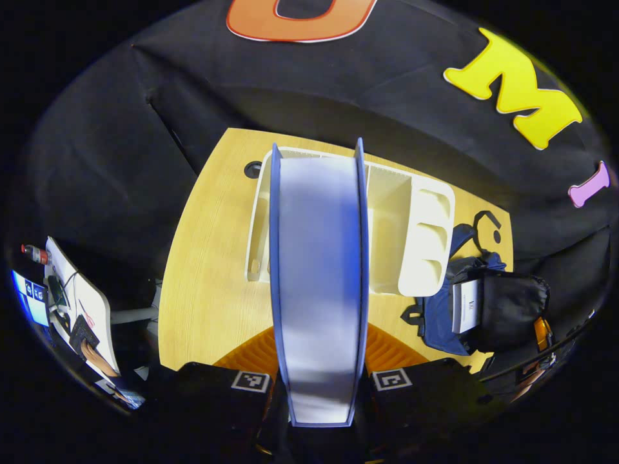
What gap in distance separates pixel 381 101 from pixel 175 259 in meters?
0.59

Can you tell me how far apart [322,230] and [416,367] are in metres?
0.09

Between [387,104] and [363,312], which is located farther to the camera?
[387,104]

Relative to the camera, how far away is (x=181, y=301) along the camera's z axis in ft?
1.16

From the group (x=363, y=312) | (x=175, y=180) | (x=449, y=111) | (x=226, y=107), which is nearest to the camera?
(x=363, y=312)

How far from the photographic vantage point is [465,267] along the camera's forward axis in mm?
406

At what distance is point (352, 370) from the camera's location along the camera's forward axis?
85mm

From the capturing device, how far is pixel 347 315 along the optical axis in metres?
0.09

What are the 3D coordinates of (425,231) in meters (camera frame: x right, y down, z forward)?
(0.194, -0.002, 0.303)

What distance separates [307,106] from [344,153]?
175 millimetres

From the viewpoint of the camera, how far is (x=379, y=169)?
301mm

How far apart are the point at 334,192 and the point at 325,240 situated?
0.093 ft

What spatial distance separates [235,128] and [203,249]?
0.39 metres

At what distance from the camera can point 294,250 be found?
0.322ft

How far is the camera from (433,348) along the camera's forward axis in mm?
354

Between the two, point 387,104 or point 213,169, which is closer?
point 387,104

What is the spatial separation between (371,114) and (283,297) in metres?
0.46

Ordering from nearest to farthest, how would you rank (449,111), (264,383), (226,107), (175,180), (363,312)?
(264,383) < (363,312) < (449,111) < (226,107) < (175,180)

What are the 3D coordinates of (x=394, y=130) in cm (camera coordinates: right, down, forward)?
(19.8, -27.8, 40.1)

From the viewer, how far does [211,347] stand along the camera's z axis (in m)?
0.34

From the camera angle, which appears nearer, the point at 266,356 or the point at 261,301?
the point at 266,356

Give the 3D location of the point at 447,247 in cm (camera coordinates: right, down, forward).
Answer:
(24.3, 3.1, 29.9)

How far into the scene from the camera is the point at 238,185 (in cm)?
43.9
